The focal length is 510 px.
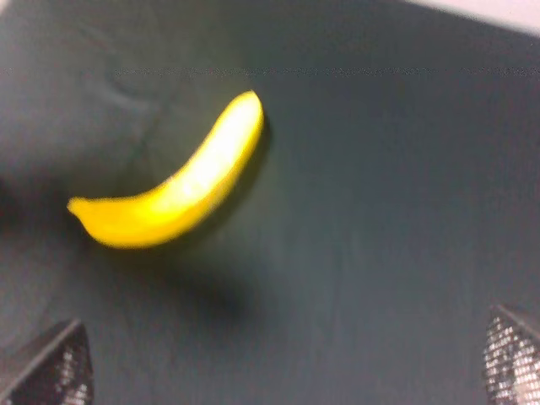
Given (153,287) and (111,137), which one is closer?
(153,287)

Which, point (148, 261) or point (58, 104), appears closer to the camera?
point (148, 261)

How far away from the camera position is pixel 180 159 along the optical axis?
462mm

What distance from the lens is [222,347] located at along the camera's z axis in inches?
15.20

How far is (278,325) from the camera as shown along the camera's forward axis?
39.6 cm

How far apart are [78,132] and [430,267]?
0.331 meters

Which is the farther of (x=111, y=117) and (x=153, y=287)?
(x=111, y=117)

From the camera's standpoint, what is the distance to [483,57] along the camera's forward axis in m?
0.543

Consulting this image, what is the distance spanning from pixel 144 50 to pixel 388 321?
1.149 feet

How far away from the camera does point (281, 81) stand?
512 millimetres

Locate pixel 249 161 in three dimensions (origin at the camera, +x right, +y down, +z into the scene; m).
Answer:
(-0.020, -0.038, 0.465)

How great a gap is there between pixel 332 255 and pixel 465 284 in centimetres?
10.9

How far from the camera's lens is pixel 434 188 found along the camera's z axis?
0.462 m

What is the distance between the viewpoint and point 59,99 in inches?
19.12

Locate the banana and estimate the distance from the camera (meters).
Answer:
(173, 190), 0.411 meters

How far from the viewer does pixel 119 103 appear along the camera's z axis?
487 mm

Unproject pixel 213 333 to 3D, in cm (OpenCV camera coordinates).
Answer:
(-4.4, 9.9, 39.0)

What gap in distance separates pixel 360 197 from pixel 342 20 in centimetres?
21.8
